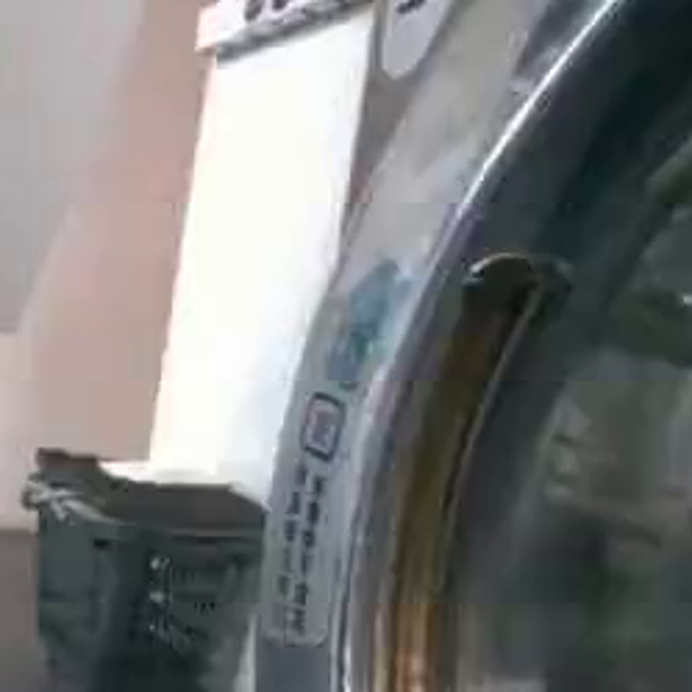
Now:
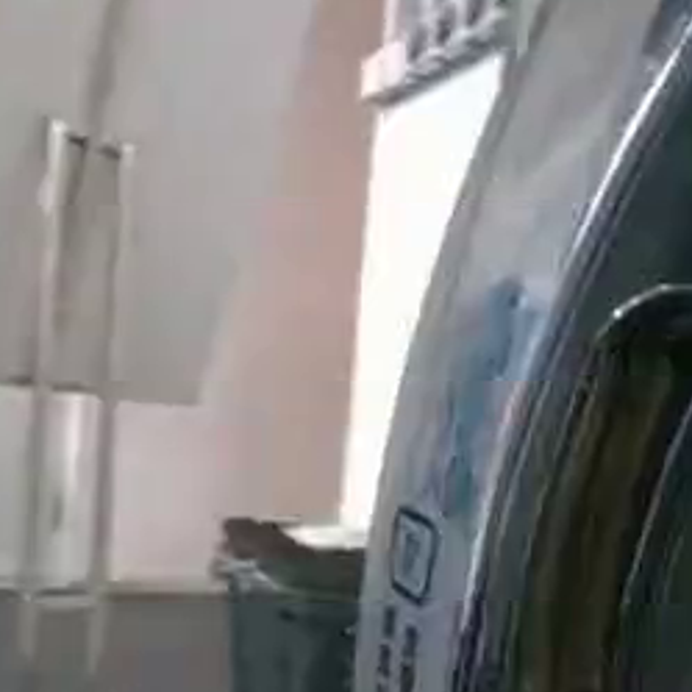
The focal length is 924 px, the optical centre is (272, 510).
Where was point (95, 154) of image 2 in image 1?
out of view
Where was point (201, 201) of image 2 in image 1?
[38, 129]
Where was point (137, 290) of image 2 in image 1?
out of view
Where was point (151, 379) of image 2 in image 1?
out of view
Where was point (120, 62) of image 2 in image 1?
out of view
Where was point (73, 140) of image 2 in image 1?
out of view
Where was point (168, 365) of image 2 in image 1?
out of view
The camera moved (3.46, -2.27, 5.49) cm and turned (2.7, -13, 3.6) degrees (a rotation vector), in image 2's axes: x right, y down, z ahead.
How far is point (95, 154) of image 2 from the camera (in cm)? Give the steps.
Match in image 1: out of view, so can't triangulate
Estimated depth ≈ 101.8 cm
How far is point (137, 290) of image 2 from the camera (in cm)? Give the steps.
Match in image 1: out of view, so can't triangulate
Estimated depth ≈ 108.6 cm
